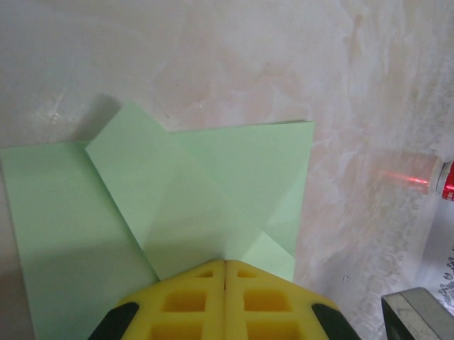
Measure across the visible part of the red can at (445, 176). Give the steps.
Real size ≈ 5.7 cm
Opposite edges: (445, 163), (445, 199)
Apparent size = 199 - 163 = 36 px
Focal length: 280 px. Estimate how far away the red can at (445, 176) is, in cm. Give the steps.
Depth = focal length * real size / apparent size = 280 * 5.7 / 36 = 44.3 cm
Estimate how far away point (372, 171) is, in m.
0.19
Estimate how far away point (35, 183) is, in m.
0.05
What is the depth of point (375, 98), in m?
0.16
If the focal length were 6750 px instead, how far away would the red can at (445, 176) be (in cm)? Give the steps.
Depth = focal length * real size / apparent size = 6750 * 5.7 / 36 = 1068.8 cm
